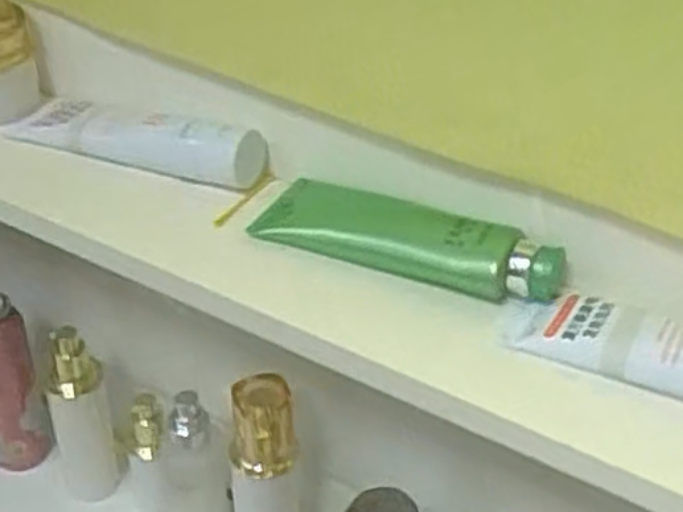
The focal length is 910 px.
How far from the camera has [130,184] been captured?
1.704ft

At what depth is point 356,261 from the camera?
457mm

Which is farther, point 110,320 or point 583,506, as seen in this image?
point 110,320

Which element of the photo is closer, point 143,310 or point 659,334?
point 659,334

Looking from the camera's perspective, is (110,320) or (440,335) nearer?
(440,335)

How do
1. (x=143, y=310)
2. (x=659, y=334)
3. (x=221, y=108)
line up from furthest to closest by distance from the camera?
(x=143, y=310), (x=221, y=108), (x=659, y=334)

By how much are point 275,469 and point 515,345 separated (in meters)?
0.24

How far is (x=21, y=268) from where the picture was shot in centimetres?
71.1

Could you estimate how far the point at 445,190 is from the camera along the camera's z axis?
47.1cm

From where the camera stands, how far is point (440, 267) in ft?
1.43

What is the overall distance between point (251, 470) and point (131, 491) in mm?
180

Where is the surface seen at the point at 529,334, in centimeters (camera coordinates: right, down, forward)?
(8.6, 3.6, 41.5)

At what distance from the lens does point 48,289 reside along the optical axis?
724 mm

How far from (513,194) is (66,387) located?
0.36 m

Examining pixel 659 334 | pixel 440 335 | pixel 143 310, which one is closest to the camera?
pixel 659 334

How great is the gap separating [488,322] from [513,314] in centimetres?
1.3

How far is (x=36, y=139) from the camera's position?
538 mm

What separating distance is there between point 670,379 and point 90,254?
0.937 feet

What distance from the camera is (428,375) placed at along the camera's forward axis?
1.363 ft

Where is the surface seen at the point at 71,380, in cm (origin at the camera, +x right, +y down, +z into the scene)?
(-19.0, 8.8, 65.4)

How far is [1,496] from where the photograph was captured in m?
0.72

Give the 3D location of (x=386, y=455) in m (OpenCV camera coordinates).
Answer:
(0.031, 0.138, 0.630)

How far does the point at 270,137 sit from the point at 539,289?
0.552 ft
